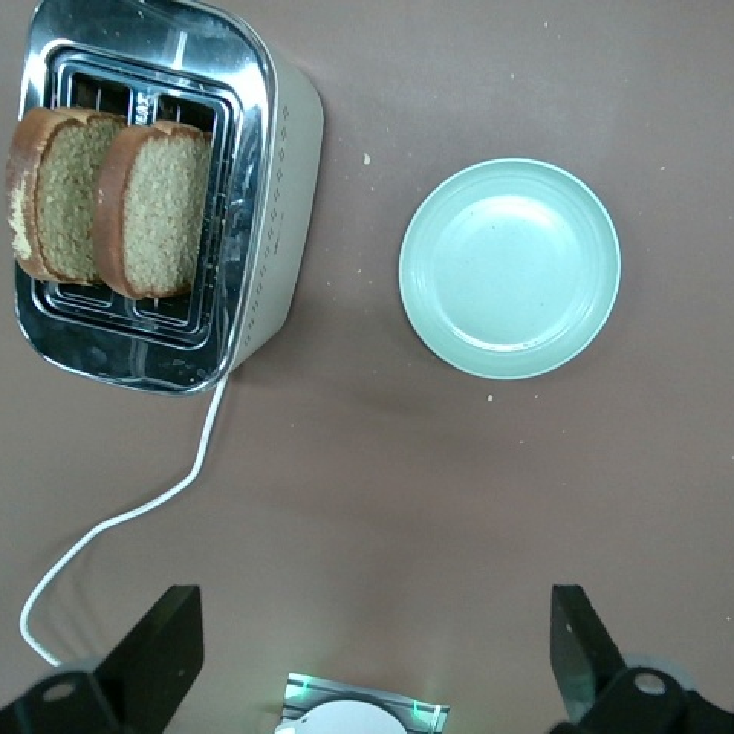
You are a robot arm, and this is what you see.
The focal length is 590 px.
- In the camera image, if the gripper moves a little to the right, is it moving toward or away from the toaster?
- Away from.
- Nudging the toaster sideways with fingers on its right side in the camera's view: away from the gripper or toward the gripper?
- Away from the gripper.
